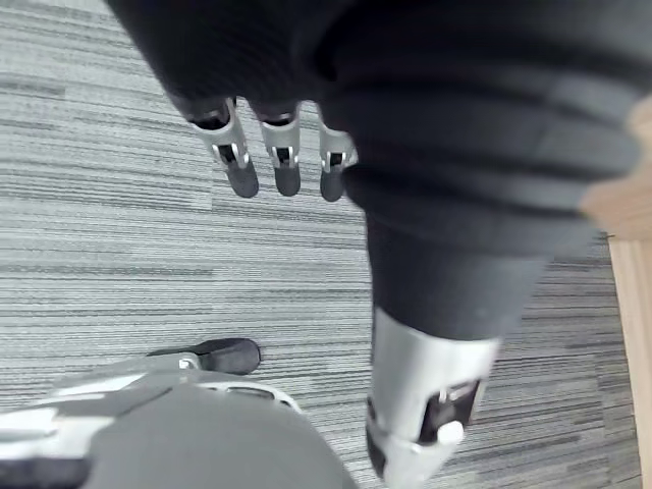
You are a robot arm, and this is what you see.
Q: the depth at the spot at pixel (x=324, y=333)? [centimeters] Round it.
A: roughly 61 centimeters
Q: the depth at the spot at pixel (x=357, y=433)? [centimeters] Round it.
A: roughly 60 centimeters
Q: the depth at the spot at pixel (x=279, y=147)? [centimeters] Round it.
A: roughly 15 centimeters
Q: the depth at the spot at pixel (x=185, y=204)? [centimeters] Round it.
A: roughly 57 centimeters
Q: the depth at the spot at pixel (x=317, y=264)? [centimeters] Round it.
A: roughly 62 centimeters
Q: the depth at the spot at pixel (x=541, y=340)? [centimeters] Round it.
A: roughly 76 centimeters
